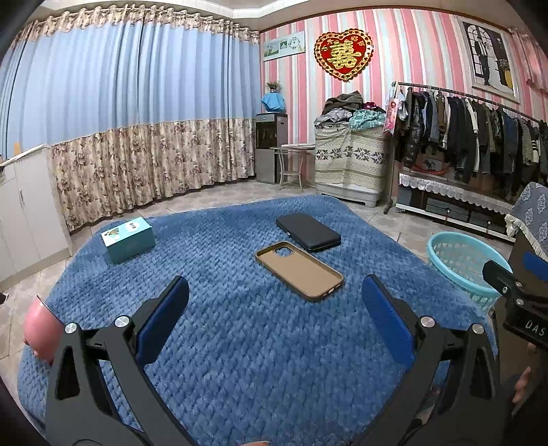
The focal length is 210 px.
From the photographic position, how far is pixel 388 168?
2.01 m

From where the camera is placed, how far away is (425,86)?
4.607ft

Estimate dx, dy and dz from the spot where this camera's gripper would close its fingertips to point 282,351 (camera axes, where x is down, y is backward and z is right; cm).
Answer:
(10.6, -6.1, 0.9)

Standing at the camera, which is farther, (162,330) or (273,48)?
(273,48)

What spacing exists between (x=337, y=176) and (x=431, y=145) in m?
1.06

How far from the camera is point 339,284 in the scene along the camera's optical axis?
0.28 m

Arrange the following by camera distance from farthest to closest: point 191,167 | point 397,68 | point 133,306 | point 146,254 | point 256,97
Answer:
point 256,97, point 191,167, point 397,68, point 146,254, point 133,306

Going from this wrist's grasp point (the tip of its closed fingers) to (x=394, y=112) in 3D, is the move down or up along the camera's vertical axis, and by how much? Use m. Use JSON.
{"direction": "up", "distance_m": 1.020}

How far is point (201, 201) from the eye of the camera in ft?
7.55

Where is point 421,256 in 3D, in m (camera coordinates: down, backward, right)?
(0.259, -1.176, 1.006)

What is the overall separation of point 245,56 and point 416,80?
7.970 feet

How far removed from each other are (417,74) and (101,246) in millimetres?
2890

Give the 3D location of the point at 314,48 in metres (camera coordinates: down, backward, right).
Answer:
(-2.340, -2.184, 0.566)

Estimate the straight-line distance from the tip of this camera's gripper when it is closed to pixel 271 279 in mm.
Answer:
182

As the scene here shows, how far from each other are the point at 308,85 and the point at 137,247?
293.9 centimetres

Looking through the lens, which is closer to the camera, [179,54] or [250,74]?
[179,54]

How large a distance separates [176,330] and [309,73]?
311.1 cm

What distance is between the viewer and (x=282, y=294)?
0.906ft

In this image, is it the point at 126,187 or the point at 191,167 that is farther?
the point at 191,167

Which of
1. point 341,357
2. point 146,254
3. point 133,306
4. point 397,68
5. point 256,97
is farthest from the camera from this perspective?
point 256,97

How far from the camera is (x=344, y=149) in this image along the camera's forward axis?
2034 mm

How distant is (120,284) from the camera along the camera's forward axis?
27.4 centimetres

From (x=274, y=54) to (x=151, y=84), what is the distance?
1.93m

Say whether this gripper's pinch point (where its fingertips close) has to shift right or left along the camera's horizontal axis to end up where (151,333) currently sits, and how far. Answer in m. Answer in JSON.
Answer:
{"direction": "left", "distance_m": 0.048}

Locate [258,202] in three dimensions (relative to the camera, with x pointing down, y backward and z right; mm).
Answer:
(-42, -587, -43)

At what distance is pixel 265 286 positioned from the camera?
289mm

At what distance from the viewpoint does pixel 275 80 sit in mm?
2755
